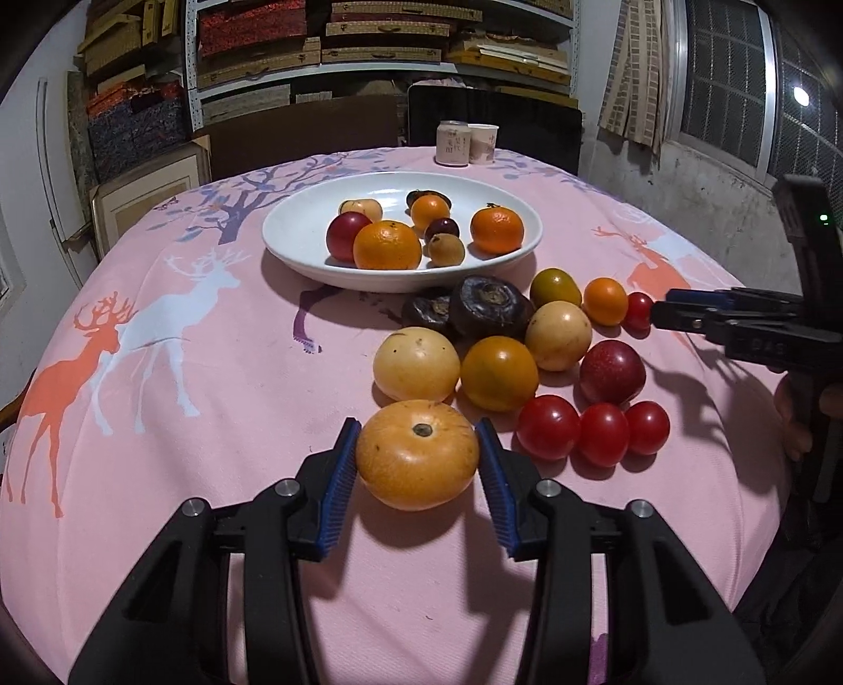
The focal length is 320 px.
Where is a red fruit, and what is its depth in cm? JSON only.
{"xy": [613, 374], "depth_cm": 14.3}
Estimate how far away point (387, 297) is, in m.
0.231
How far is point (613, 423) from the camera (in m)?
0.125
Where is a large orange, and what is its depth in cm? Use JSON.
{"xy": [388, 246], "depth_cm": 20.2}
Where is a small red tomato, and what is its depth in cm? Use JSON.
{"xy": [548, 422], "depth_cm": 12.8}
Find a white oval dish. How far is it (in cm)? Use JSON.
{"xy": [296, 222], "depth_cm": 29.4}
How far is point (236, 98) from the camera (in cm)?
90.3
